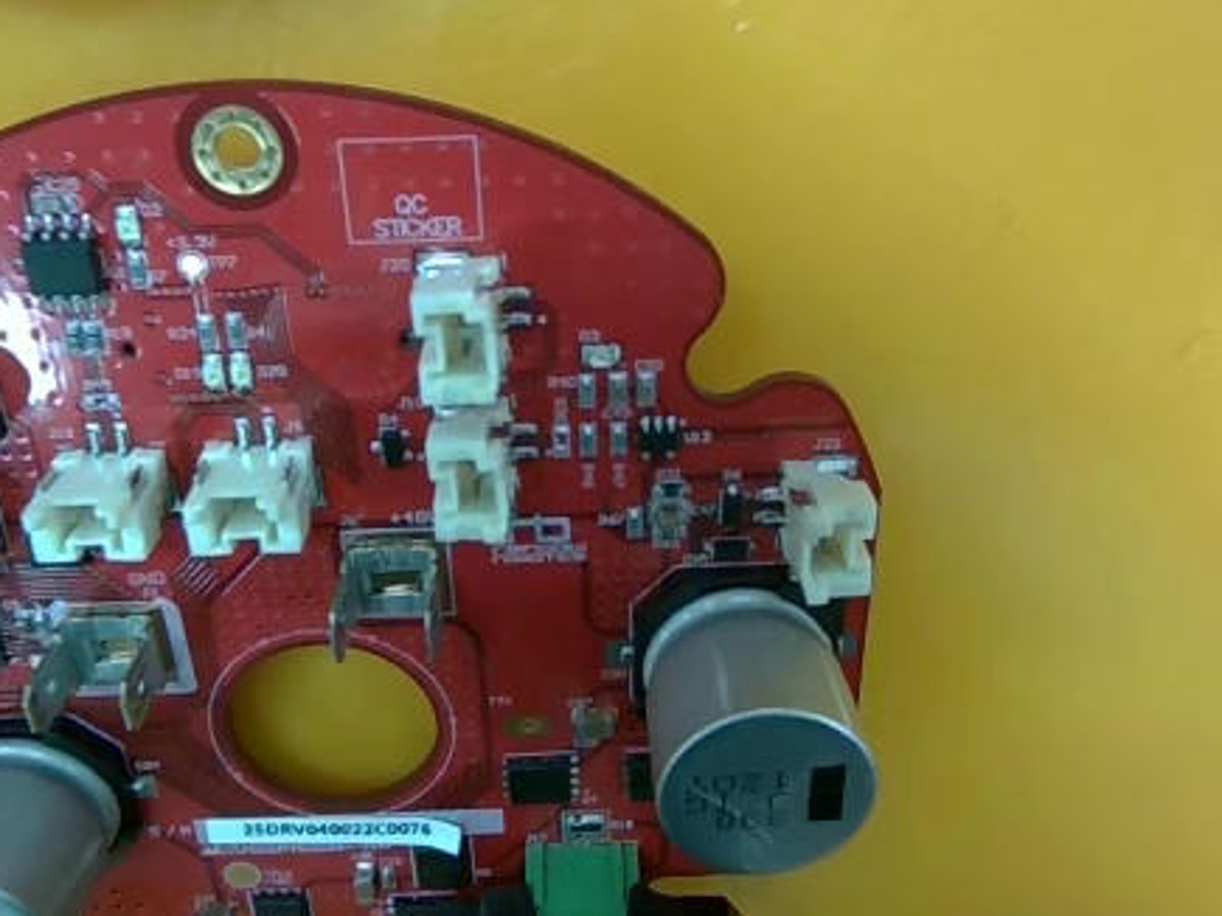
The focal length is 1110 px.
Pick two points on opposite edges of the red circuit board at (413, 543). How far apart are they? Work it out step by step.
Physical size: about 5.9 cm
Opposite edges: (4, 543), (779, 543)
Size in pixels = 779 - 4 = 775 px
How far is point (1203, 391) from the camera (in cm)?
9.5
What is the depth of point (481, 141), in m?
0.073
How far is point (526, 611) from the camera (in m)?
0.087
